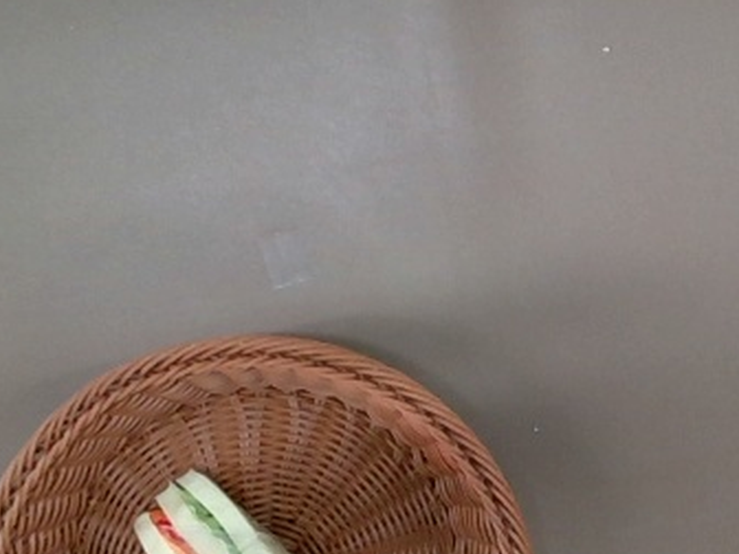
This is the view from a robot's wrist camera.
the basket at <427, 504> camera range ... 485 mm.
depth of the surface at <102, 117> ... 482 mm.
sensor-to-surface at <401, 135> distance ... 486 mm.
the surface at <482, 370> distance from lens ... 496 mm.
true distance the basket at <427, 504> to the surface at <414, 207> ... 170 mm.
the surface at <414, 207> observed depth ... 489 mm.
